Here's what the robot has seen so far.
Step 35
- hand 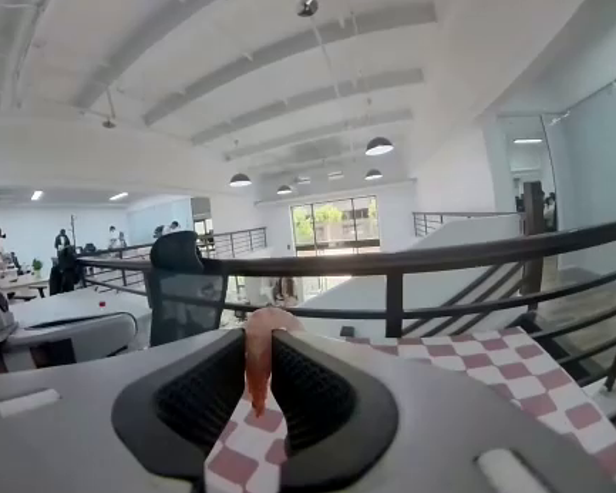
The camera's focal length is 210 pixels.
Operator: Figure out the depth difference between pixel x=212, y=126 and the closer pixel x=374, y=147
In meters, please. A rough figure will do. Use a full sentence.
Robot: The camera's distance to pixel x=212, y=126 is greater than its distance to pixel x=374, y=147 by 0.7 m.
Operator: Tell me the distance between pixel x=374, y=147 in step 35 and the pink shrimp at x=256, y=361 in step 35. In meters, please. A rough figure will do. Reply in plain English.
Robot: Straight-line distance, pixel x=374, y=147 in step 35 to the pink shrimp at x=256, y=361 in step 35: 4.1 m.
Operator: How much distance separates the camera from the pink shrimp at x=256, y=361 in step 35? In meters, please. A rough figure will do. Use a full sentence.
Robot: Seen from the camera, the pink shrimp at x=256, y=361 in step 35 lies at a depth of 0.1 m.
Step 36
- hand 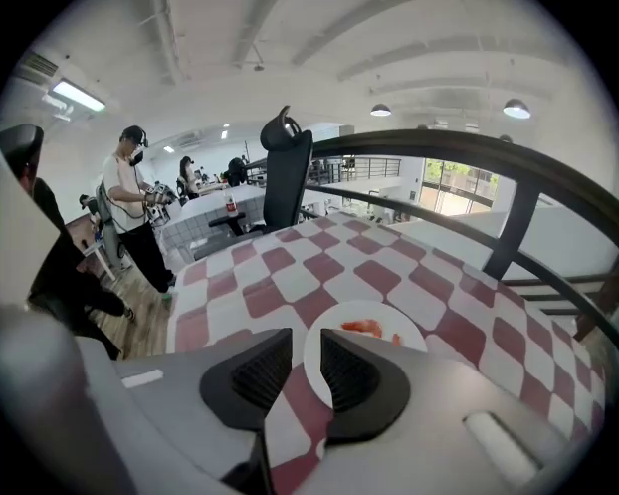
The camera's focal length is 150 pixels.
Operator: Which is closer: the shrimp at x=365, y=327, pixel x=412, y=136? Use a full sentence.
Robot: Measured from the camera, the closer of the shrimp at x=365, y=327 and pixel x=412, y=136 is the shrimp at x=365, y=327.
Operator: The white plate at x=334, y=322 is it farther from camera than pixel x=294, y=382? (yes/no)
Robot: yes
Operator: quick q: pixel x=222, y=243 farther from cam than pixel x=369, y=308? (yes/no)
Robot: yes
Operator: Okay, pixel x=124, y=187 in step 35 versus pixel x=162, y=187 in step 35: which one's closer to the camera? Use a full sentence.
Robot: Of pixel x=124, y=187 in step 35 and pixel x=162, y=187 in step 35, the shallower in depth is pixel x=124, y=187 in step 35.
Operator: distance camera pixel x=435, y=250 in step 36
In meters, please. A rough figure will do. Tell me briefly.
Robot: Pixel x=435, y=250 in step 36 sits 0.3 m from the camera.
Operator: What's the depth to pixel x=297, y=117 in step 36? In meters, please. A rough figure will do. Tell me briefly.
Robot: Pixel x=297, y=117 in step 36 sits 3.6 m from the camera.
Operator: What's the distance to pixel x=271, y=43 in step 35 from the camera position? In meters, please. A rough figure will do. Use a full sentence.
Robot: The distance from the camera to pixel x=271, y=43 in step 35 is 2.3 m.
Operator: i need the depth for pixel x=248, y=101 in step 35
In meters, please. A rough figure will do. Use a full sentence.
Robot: Pixel x=248, y=101 in step 35 appears at a camera distance of 3.7 m.
